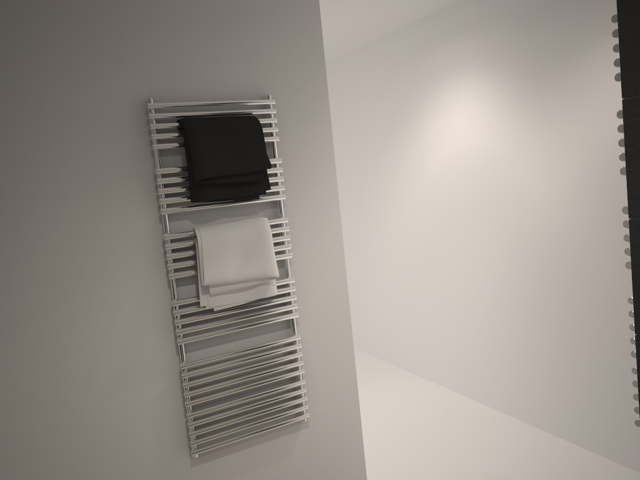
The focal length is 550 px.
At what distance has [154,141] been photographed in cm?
191

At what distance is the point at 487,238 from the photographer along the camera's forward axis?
337 cm

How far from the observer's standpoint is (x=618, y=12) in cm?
126

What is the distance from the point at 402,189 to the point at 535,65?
4.59ft

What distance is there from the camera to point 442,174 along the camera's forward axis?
3.65 meters

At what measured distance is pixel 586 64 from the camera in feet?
8.67

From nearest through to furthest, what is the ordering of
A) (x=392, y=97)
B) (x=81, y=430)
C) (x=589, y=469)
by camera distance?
(x=81, y=430)
(x=589, y=469)
(x=392, y=97)

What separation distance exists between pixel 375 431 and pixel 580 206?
69.7 inches

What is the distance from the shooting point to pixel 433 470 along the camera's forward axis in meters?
2.89

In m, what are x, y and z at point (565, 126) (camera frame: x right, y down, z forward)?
(1.24, -0.48, 2.79)

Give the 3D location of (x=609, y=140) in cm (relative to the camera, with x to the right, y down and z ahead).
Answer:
(135, -38, 259)

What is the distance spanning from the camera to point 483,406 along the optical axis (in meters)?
3.56

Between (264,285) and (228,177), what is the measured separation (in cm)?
42

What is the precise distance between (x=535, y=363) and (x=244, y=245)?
2033mm

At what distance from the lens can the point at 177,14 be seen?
1.95m

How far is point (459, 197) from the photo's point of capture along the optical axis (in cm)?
354

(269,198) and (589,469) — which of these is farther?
(589,469)

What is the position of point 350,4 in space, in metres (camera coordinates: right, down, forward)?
(0.17, -1.24, 3.16)

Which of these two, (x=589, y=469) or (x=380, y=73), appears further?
(x=380, y=73)

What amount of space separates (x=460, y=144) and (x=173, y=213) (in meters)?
2.12

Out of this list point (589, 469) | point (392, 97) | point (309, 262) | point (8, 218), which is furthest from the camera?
point (392, 97)

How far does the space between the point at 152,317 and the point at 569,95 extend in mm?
2212

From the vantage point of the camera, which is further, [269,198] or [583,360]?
[583,360]
